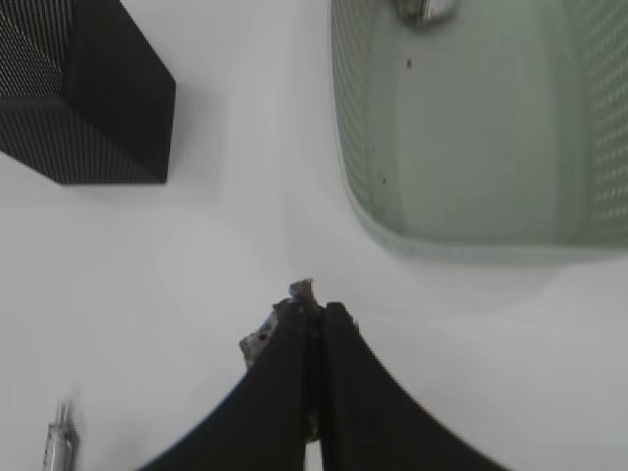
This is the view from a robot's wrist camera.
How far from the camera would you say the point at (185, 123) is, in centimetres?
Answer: 31.4 centimetres, roughly.
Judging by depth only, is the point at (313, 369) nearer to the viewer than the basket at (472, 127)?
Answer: Yes
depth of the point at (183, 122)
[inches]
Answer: 12.4 inches, roughly.
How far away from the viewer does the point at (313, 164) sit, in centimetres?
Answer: I'd estimate 29.7 centimetres.
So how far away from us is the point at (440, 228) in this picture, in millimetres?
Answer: Roughly 277 millimetres.
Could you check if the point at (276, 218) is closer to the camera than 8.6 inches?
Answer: No
